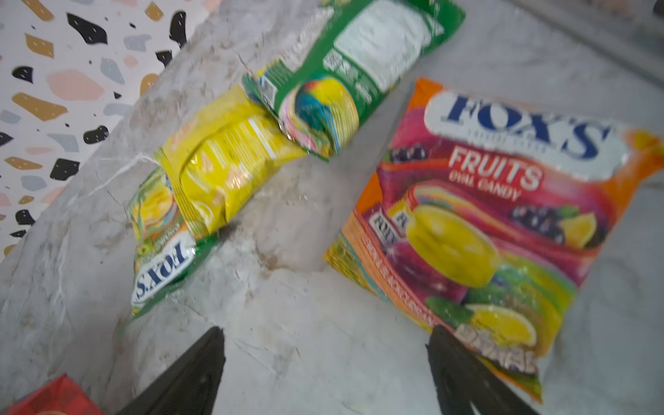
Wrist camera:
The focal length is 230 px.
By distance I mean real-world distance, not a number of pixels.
(1) dist the point at (143, 103) to the point at (594, 145)?
Solution: 540mm or so.
(2) So is the point at (180, 87) further from the camera than 200mm, would you say? Answer yes or no.
Solution: yes
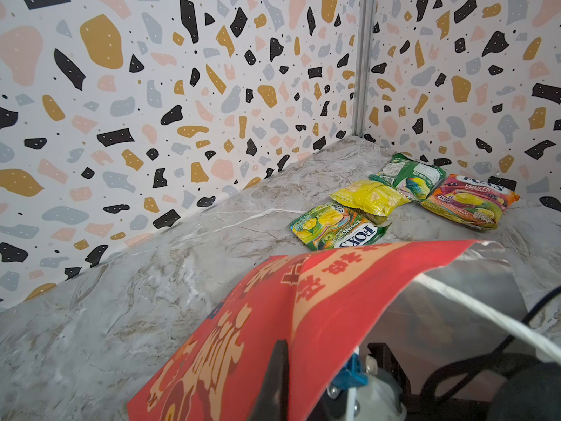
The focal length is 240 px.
(3) dist the point at (251, 184) to the point at (65, 292)?
Solution: 439mm or so.
(4) So is the point at (323, 24) further from the camera than 420mm, would you say? Answer yes or no.
Solution: yes
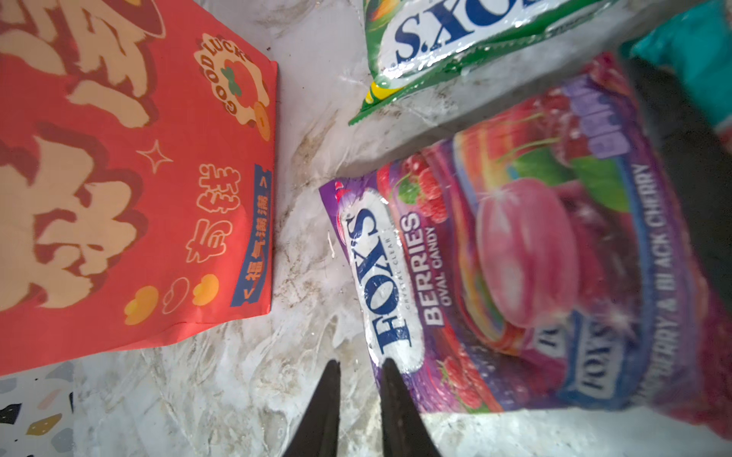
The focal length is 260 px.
(5) dist the point at (285, 348) to the point at (479, 302)?
Solution: 161mm or so.
(6) So is the point at (116, 183) further from the camera than 82mm, would you say? Answer yes or no.
Solution: yes
